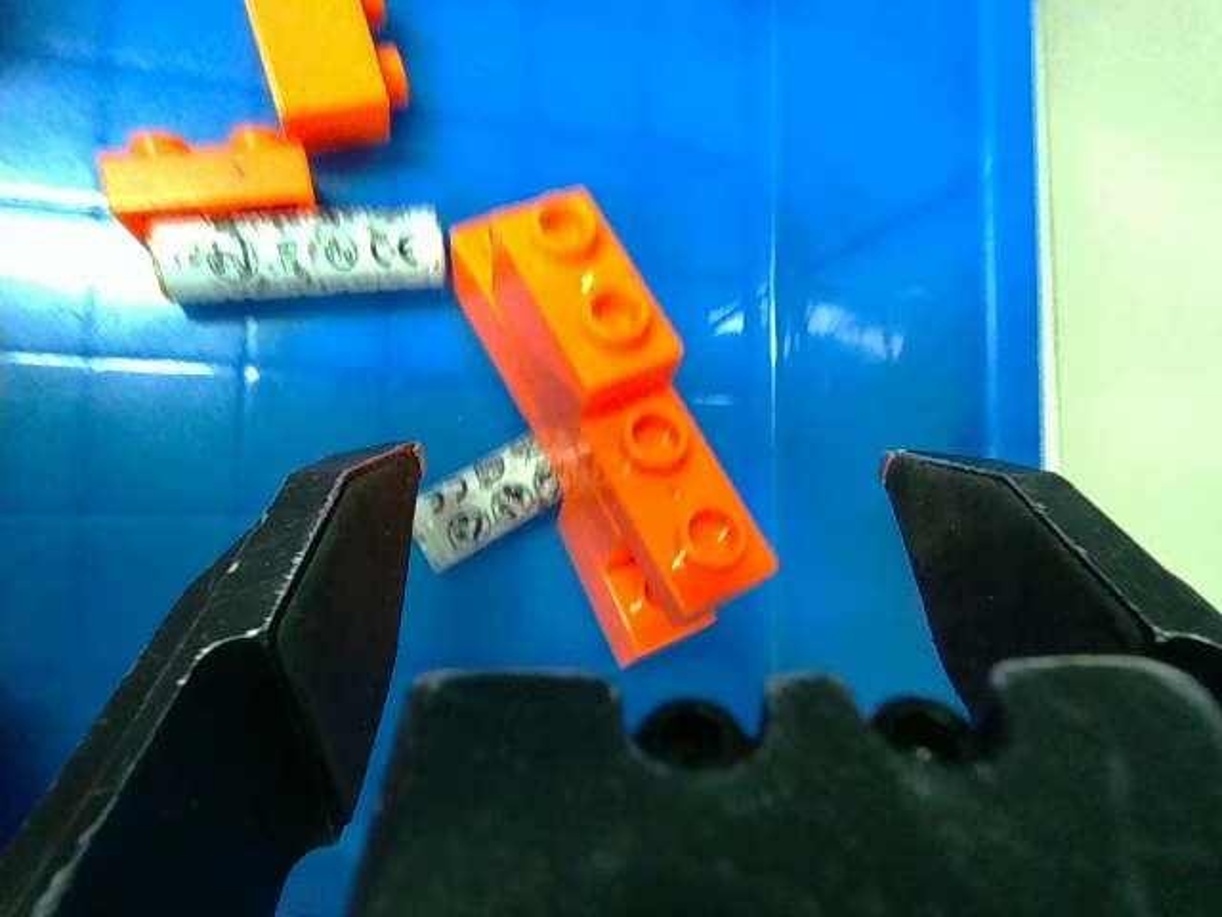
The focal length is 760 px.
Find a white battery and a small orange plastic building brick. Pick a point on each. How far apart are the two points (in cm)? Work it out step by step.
White battery: at (260, 256), depth ≈ 12.4 cm
Small orange plastic building brick: at (163, 176), depth ≈ 11.9 cm
Offset in the image plane ≈ 1.8 cm
Depth offset = 12.4 − 11.9 = 0.5 cm
Total distance = √(offset in the image plane² + depth offset²) = √(1.8² + 0.5²) = 1.9 cm
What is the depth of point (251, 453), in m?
0.130
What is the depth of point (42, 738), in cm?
11.7
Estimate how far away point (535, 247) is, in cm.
11.2
